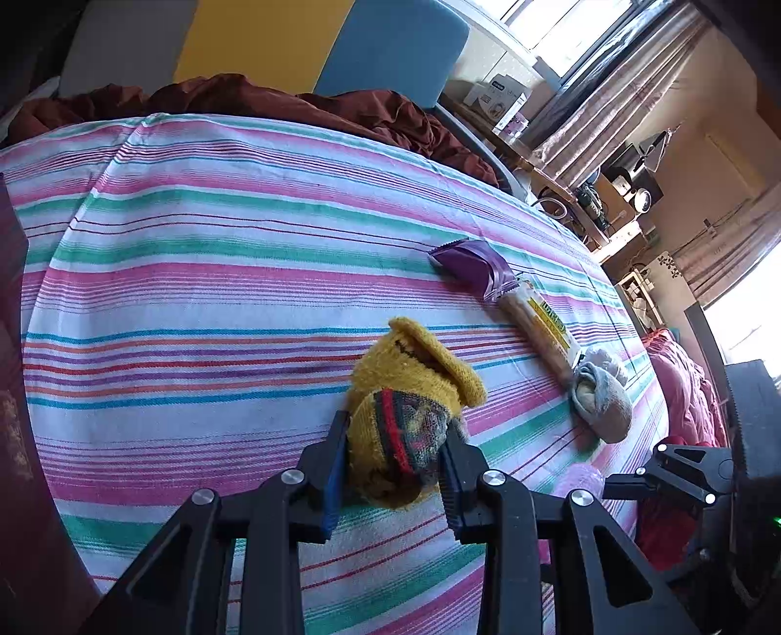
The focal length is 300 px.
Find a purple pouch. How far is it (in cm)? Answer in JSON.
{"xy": [473, 261], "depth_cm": 20.9}
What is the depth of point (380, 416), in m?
0.092
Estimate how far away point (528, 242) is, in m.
0.368
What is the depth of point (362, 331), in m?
0.156
